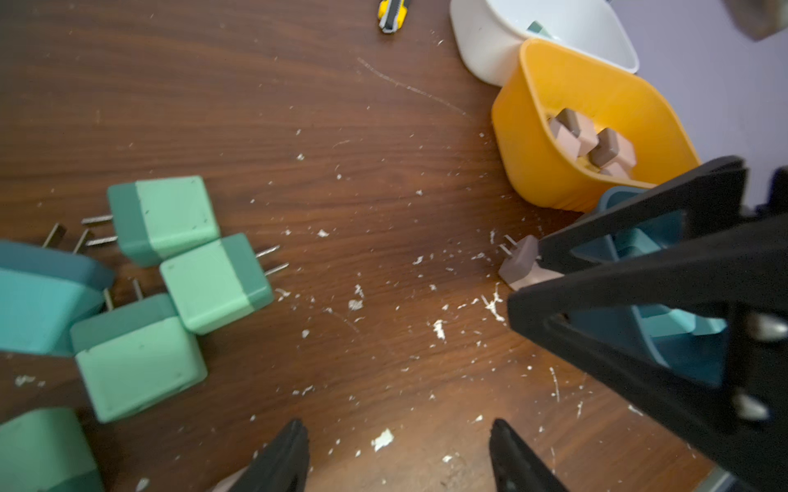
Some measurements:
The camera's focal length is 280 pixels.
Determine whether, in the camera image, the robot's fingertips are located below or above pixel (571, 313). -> below
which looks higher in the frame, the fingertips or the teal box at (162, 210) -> the teal box at (162, 210)
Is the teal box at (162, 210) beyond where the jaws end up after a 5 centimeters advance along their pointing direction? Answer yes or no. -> yes
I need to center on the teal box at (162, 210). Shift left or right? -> left
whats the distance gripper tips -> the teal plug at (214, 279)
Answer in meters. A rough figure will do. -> 0.12 meters
